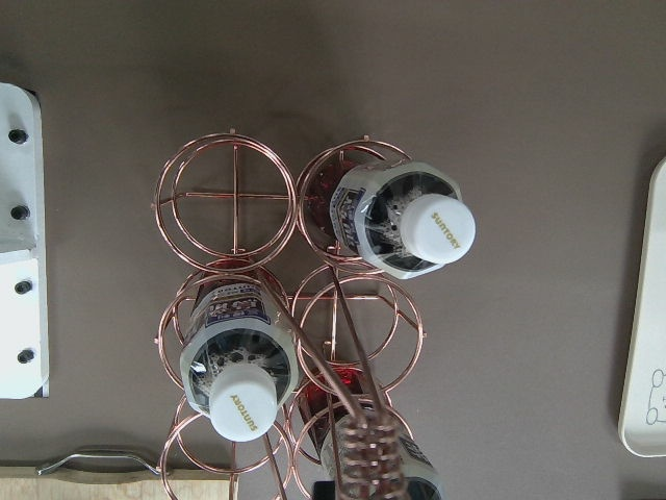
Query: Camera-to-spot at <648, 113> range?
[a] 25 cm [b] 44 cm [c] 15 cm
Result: b
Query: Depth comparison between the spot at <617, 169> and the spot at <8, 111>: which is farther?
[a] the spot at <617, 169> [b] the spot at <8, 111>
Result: a
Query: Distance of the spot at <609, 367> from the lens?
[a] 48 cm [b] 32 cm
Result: a
